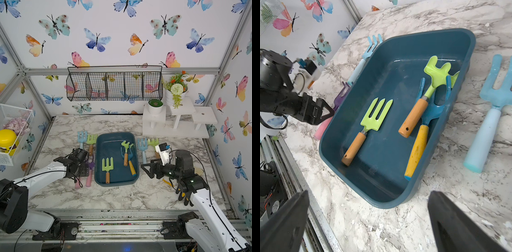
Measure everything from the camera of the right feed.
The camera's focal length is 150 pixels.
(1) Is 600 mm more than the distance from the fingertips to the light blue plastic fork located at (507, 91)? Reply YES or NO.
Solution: YES
